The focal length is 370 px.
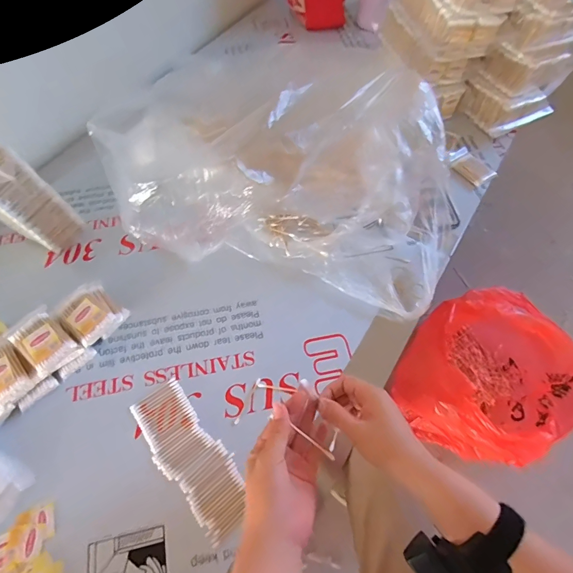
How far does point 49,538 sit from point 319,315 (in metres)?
0.460

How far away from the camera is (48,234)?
62.6cm

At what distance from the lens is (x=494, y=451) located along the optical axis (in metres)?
0.692

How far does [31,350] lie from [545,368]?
1031 millimetres

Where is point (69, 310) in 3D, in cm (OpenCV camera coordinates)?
(-30.8, 3.4, 52.9)

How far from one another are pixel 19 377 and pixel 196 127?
0.438 m

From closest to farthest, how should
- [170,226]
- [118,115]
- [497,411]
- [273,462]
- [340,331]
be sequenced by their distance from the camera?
[273,462]
[170,226]
[340,331]
[118,115]
[497,411]

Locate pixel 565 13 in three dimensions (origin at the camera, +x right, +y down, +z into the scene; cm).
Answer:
(46.0, -45.1, 61.6)

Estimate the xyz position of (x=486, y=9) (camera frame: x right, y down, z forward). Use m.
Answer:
(0.331, -0.457, 0.616)

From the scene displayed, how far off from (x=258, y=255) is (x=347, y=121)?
259 mm

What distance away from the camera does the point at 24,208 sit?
1.796 ft

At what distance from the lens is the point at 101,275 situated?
62.8 cm

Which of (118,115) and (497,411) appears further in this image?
(497,411)

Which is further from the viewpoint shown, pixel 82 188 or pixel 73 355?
pixel 82 188

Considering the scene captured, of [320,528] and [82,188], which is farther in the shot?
[320,528]

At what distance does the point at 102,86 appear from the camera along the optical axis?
31.41 inches

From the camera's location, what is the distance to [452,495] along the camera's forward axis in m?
0.334

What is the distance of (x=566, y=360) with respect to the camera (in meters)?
0.835

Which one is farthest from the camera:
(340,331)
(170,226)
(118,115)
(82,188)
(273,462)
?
(118,115)

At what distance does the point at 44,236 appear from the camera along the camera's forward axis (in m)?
0.605

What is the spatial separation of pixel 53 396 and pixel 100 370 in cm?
6.8

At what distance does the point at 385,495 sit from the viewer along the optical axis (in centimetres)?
43.5

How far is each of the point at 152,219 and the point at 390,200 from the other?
1.210ft
